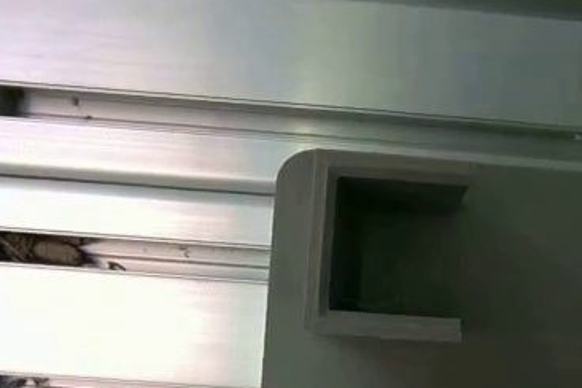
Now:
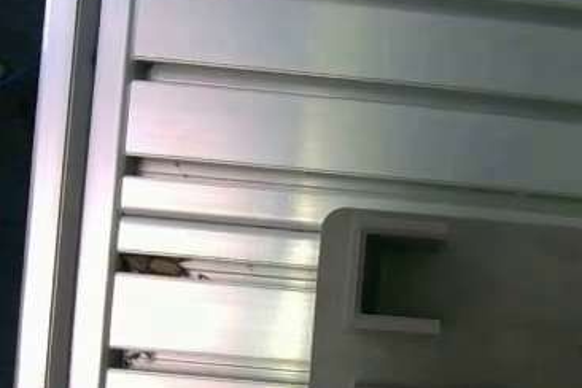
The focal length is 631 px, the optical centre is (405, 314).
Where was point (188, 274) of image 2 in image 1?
[93, 262]
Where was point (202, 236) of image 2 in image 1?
[113, 205]
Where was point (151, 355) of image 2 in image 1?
[42, 382]
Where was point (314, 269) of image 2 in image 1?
[272, 250]
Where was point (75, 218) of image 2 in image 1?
out of view
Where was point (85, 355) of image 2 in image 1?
out of view
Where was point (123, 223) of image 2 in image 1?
out of view
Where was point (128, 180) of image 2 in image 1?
out of view
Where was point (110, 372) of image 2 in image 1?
out of view
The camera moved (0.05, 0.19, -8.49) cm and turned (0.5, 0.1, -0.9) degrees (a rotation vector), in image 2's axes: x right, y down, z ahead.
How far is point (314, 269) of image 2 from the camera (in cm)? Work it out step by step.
Match in image 1: (272, 250)
Lens distortion: small
Corrected for the turn = (272, 250) rotated by (-0.5, -0.1, 0.9) degrees = (272, 253)
Disparity in x = 272 − 314 = -42 px
Pixels from centre = 272 − 405 = -133 px
Depth = (focal length × move right − pixels from centre × move ahead) / disparity = (631 × 0.05 − (-133) × (-8.49)) / (-42) = (31.55 − 1129.17) / (-42) = -1097.62 / (-42) = 26.1 cm
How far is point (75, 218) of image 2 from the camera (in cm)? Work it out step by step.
Match in image 1: out of view, so can't triangulate
Depth ≈ 25.9 cm
